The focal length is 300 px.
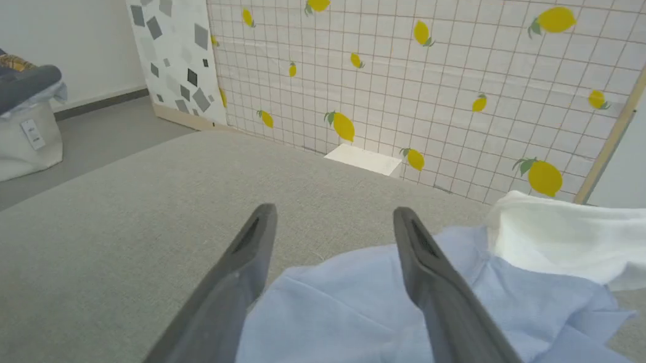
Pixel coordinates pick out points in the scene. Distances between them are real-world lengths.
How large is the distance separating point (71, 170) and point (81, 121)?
0.589 meters

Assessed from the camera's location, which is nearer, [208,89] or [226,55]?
[226,55]

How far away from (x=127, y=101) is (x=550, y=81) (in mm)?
2115

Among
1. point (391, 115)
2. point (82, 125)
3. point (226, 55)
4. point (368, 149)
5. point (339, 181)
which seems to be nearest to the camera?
point (339, 181)

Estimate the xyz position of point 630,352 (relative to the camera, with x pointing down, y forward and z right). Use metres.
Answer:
(0.132, 0.217, 0.236)

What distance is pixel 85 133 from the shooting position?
4.919 ft

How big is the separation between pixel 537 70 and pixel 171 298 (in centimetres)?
83.3

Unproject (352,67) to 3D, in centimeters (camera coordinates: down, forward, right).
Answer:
(-34.3, 92.4, 9.2)

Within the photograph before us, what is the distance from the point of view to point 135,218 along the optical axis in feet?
1.151

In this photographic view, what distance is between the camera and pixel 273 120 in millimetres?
1194

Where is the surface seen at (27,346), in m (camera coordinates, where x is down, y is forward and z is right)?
(0.130, 0.226, -0.232)

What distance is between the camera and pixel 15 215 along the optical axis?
1.213 ft

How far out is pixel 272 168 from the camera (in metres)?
0.458

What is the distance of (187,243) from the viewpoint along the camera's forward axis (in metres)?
0.315

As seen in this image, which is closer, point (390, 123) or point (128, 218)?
point (128, 218)

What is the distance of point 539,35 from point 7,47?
2076 millimetres

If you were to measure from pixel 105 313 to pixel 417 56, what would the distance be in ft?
2.758

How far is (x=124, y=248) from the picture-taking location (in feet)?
1.018

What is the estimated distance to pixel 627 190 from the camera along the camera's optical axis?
825mm

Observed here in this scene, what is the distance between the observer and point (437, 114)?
85.1 centimetres

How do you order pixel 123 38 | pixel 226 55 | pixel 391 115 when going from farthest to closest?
pixel 123 38
pixel 226 55
pixel 391 115

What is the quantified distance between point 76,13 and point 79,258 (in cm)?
184.0

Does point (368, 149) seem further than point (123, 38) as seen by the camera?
No
